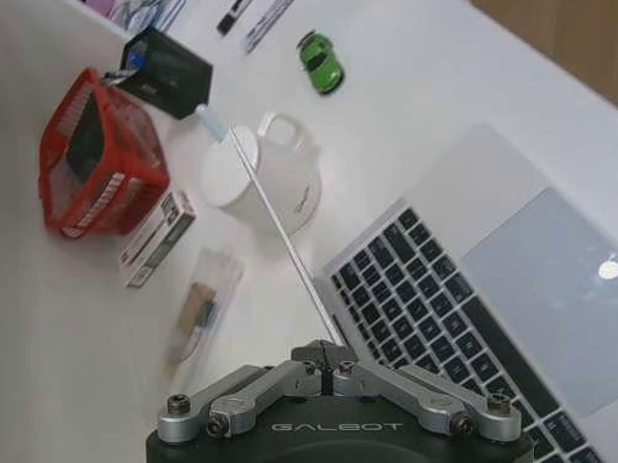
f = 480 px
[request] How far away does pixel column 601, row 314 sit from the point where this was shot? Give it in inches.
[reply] 12.3 in
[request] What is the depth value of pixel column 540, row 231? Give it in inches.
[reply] 13.8 in
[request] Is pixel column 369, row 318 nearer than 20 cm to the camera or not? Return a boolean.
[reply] false
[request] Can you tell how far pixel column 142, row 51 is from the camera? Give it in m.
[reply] 0.603 m
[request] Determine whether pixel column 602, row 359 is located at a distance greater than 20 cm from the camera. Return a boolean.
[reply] true
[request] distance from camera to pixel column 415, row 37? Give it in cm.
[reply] 48.2 cm
